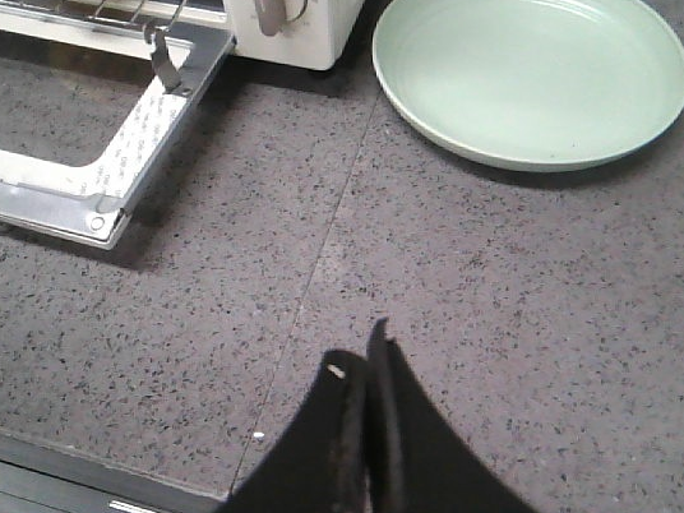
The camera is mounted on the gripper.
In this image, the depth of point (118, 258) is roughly 0.34 m.
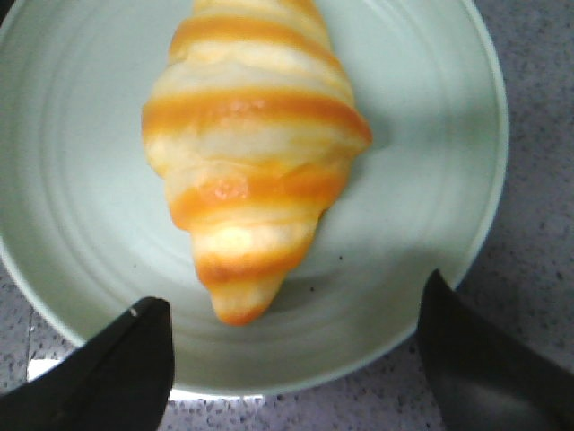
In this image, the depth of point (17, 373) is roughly 0.18 m.
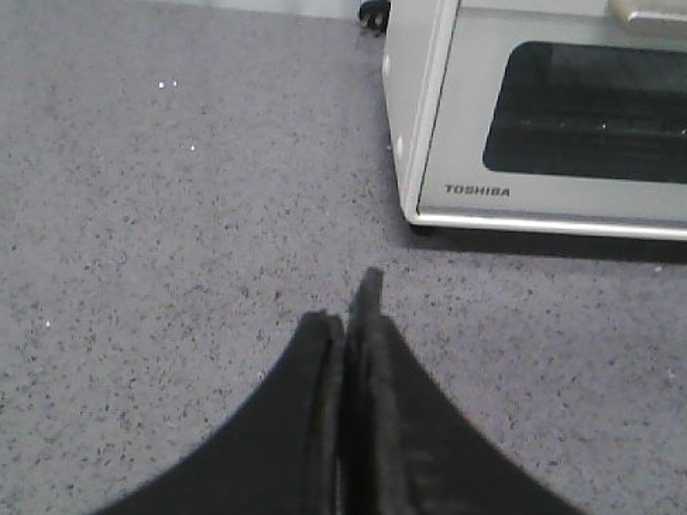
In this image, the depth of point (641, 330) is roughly 0.42 m.
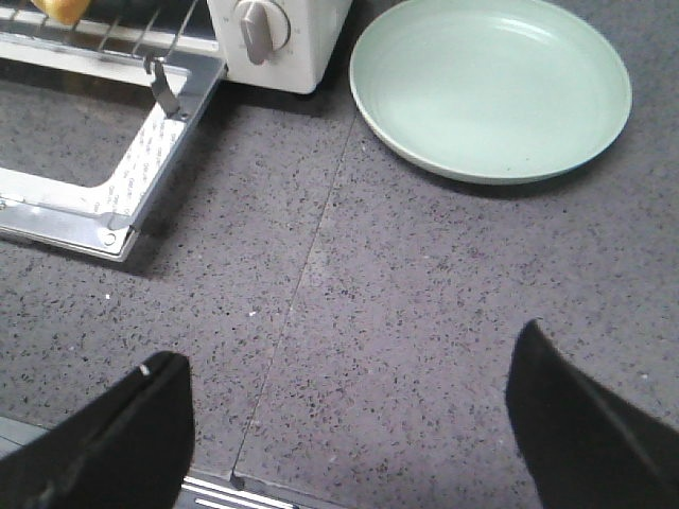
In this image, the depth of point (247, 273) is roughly 0.32 m.
